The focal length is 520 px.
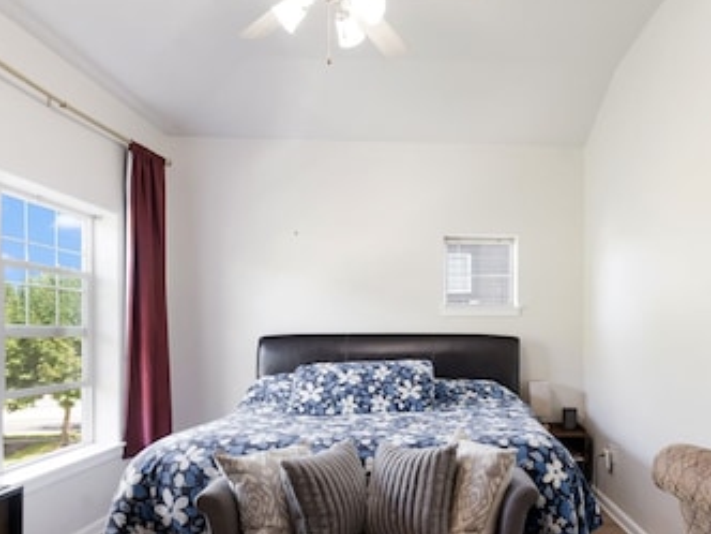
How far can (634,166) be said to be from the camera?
3.05m

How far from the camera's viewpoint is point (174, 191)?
457 centimetres

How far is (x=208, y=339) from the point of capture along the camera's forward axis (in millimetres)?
4358

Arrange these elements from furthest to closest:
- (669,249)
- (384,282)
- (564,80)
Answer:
1. (384,282)
2. (564,80)
3. (669,249)

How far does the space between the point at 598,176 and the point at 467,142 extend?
1.07 meters

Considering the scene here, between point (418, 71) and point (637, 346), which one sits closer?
point (637, 346)

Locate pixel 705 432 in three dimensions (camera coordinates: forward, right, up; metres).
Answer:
(2.04, 1.60, -0.75)

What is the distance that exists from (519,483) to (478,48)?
8.67 feet

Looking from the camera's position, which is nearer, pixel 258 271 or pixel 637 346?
pixel 637 346

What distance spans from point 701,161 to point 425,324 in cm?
237

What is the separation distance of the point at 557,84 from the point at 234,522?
332 centimetres

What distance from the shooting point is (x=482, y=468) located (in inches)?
76.2

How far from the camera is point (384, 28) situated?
8.48 ft

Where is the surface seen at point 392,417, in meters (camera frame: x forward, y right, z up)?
(3.13, 0.25, -0.92)

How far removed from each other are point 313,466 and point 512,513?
783 mm

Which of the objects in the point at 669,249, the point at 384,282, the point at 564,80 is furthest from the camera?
the point at 384,282

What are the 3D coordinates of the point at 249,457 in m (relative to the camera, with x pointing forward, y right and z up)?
(2.11, -0.39, -0.76)

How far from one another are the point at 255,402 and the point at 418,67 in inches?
96.5

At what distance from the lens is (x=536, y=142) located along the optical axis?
13.6 ft

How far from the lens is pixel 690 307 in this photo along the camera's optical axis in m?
2.28

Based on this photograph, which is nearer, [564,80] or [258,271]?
[564,80]

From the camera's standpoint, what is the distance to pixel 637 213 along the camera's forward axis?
117 inches

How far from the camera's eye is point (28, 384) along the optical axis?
3.43 meters
